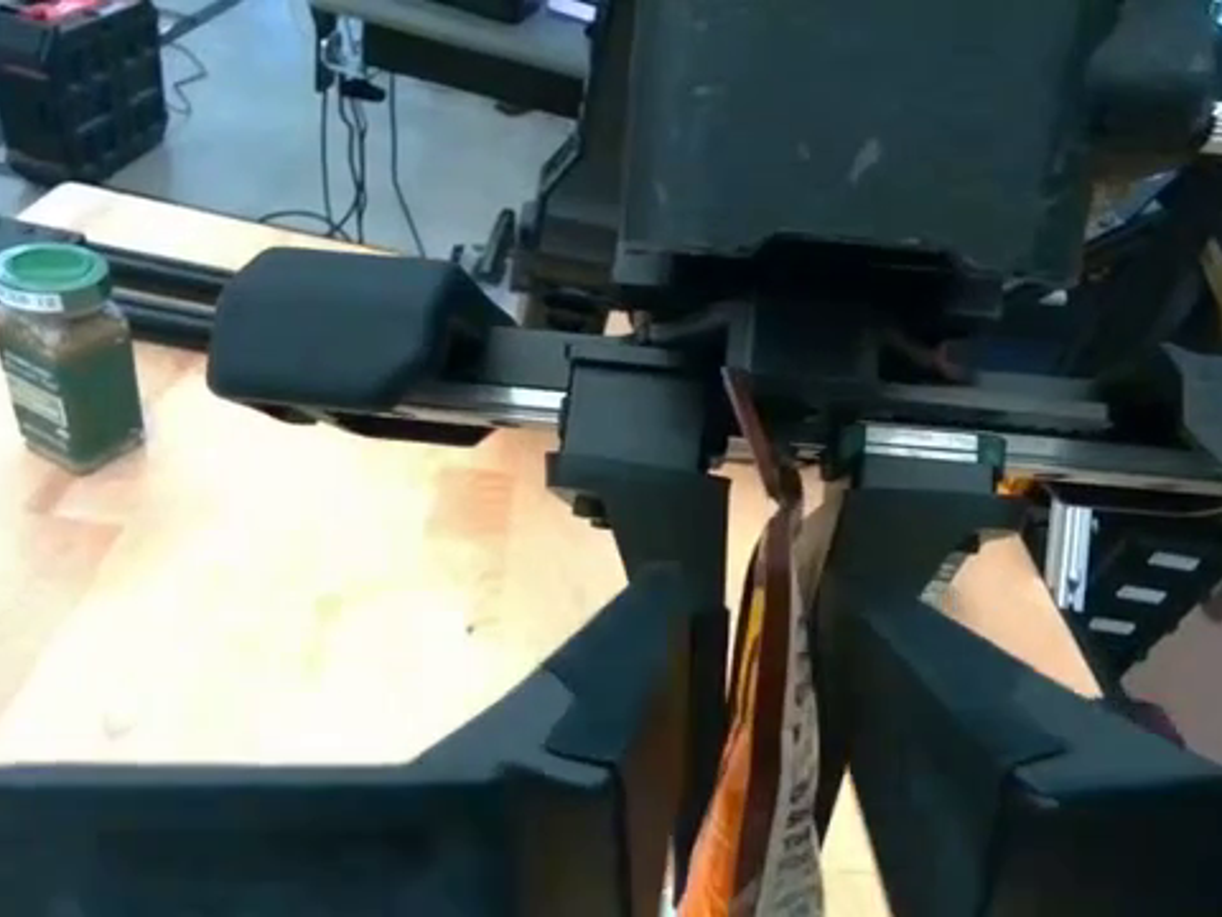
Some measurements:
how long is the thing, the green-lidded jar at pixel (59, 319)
around 4.4 inches
